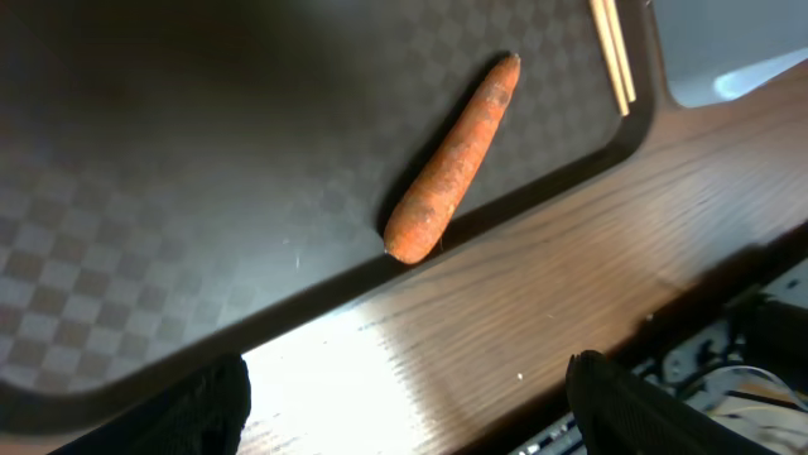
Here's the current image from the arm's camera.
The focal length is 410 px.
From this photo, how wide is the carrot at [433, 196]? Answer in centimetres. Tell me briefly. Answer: Somewhere near 2.3 centimetres.
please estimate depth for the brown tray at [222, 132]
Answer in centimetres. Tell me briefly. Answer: 19.3 centimetres.
